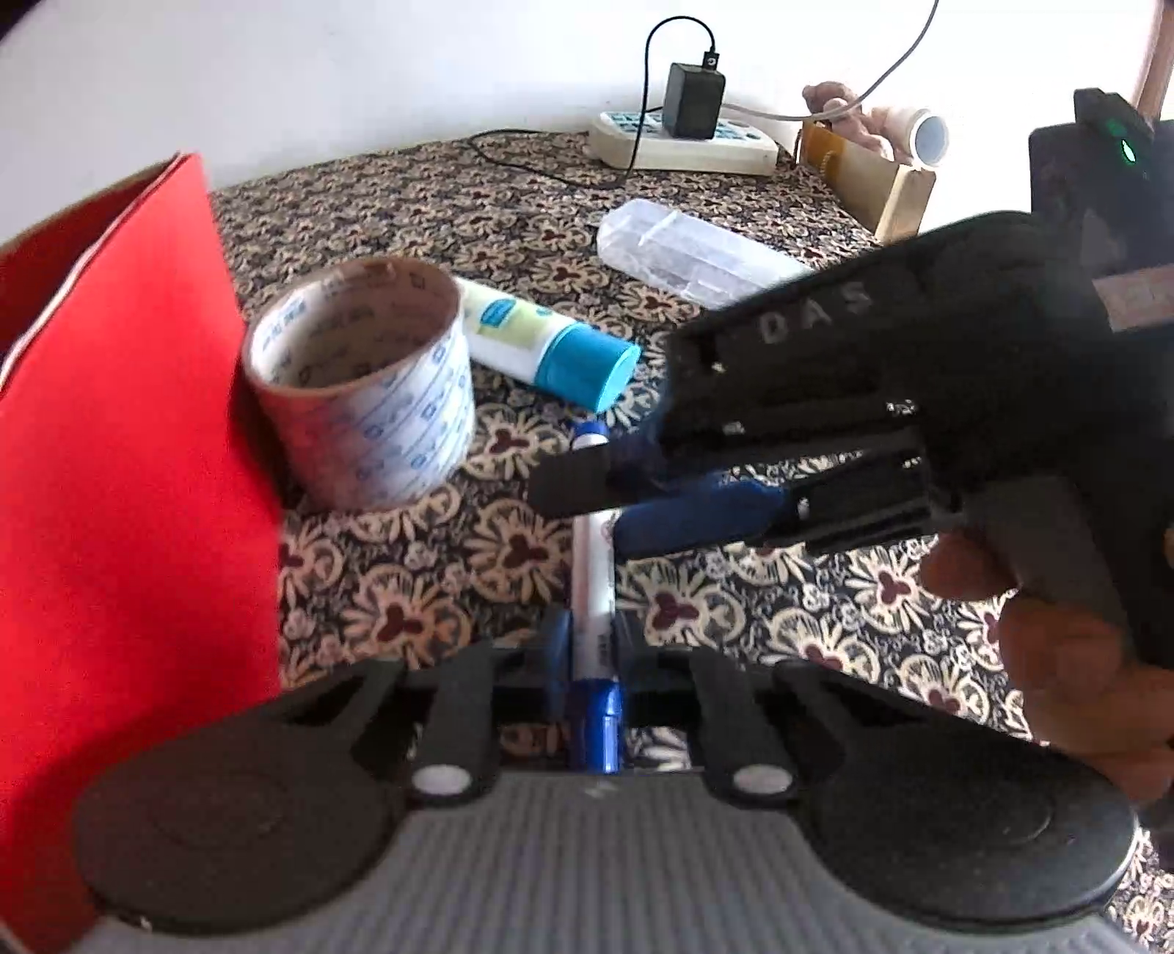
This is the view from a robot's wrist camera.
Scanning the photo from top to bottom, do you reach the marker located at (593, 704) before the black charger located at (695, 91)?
No
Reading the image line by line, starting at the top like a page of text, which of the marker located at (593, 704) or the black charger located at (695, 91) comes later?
The marker
